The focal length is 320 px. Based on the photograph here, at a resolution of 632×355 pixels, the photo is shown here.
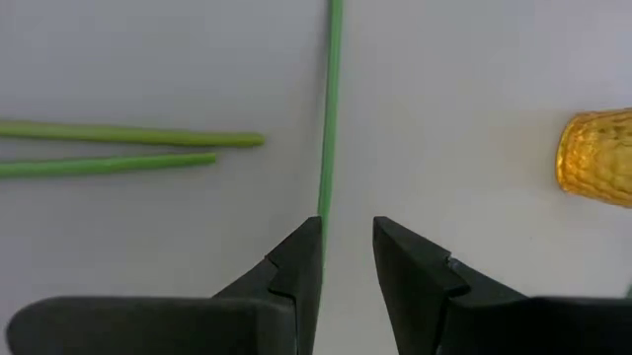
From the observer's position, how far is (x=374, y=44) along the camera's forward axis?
0.133 meters

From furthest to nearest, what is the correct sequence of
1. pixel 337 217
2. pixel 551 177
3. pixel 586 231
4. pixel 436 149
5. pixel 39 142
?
pixel 586 231 > pixel 551 177 > pixel 436 149 > pixel 337 217 > pixel 39 142

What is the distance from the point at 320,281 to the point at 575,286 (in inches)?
11.15

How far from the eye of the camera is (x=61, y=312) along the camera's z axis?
3.6cm

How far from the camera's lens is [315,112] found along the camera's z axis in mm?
125

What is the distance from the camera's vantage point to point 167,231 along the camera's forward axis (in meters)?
0.106

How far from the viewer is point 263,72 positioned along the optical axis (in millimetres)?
112

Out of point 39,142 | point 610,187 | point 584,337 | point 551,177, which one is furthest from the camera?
point 551,177

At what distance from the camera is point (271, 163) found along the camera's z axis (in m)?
0.119

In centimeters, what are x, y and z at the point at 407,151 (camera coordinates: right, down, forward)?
(4.2, -1.4, 15.1)

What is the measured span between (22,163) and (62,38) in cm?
3.5

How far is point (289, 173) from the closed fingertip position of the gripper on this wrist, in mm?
34

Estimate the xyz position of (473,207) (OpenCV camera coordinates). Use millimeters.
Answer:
(89, 15, 183)

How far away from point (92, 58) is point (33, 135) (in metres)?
0.026

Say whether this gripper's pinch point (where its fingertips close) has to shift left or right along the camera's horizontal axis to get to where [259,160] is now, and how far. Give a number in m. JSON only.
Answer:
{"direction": "left", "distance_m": 0.032}

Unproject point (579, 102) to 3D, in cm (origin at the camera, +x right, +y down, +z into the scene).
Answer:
(18.0, -5.4, 21.9)

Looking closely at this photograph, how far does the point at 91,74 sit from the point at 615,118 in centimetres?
27.1

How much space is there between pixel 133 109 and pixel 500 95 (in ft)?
0.586

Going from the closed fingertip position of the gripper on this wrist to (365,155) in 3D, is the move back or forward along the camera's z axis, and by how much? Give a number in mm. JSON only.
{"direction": "forward", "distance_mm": 30}

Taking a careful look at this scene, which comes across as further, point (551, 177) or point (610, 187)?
point (551, 177)

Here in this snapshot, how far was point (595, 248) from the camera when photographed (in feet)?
0.899

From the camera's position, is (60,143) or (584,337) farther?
(60,143)

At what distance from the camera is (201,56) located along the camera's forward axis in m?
0.102

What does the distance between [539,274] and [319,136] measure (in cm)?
21.3

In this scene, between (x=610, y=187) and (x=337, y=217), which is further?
(x=610, y=187)

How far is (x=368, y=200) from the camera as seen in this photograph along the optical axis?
5.70 inches

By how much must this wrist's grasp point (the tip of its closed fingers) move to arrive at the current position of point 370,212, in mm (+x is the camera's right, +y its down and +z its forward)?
(14, -5, 37)
